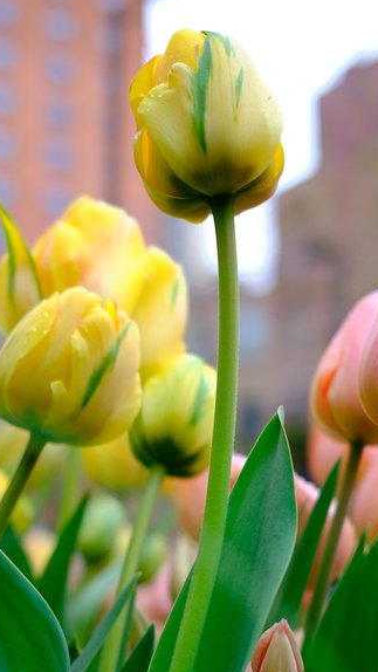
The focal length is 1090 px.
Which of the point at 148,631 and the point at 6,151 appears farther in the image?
the point at 6,151

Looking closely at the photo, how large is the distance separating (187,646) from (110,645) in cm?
13

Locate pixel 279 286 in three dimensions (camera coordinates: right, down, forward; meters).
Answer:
(1.09, -0.59, 13.49)

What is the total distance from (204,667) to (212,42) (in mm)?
135

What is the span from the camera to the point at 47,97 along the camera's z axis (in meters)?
20.6

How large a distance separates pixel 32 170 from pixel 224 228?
67.5ft

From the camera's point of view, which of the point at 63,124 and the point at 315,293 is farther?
the point at 63,124

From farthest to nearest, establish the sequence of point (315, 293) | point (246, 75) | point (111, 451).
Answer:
point (315, 293), point (111, 451), point (246, 75)

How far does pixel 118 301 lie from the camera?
38 centimetres

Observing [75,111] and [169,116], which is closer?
[169,116]

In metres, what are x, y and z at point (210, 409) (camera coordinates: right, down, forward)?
(0.01, 0.03, 0.39)

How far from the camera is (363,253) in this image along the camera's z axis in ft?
34.0

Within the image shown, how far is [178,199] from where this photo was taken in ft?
0.86

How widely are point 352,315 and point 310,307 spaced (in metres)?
12.4

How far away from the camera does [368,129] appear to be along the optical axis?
13.6 m

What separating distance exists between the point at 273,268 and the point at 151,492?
43.1ft

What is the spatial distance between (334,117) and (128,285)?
14.1 m

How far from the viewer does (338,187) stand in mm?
11706

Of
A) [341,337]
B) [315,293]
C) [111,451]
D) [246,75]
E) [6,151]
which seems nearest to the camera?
[246,75]

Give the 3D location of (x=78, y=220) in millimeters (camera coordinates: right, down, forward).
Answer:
(-39, -41, 391)

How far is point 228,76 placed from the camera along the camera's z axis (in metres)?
0.24

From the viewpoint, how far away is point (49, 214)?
1961 cm

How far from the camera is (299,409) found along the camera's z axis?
35.6ft
